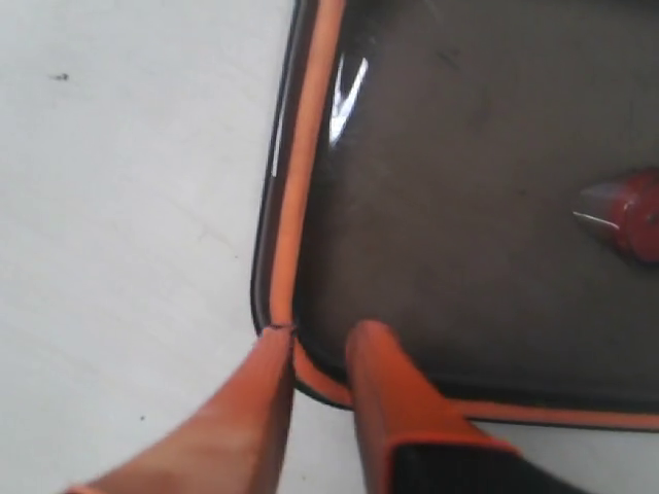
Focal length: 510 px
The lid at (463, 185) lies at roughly 16.3 cm from the camera.
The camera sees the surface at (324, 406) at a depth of 17.0 cm.
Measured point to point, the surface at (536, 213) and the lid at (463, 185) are 2.8 cm apart.
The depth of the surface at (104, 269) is 14.4 cm.
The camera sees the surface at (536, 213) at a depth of 17.0 cm.
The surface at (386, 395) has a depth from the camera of 8.7 cm.
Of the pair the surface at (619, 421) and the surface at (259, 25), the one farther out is the surface at (619, 421).
